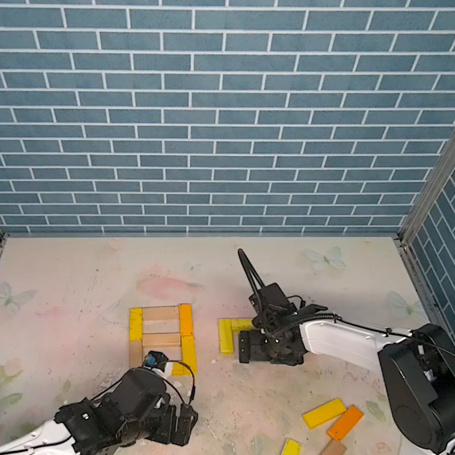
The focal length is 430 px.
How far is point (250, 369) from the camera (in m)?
0.971
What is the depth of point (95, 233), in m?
1.285
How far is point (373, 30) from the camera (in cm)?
84.9
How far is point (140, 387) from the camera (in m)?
0.625
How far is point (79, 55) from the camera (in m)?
0.886
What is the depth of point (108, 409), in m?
0.634
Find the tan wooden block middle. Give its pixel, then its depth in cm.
(135, 347), 99.6 cm
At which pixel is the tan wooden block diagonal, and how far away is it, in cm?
(148, 338), 101.2 cm
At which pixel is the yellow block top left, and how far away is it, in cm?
(136, 315), 104.7 cm
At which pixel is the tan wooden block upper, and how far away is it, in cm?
(150, 313), 105.6 cm
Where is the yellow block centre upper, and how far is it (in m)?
(189, 347), 0.994 m
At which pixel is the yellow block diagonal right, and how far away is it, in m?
(328, 411), 0.902 m
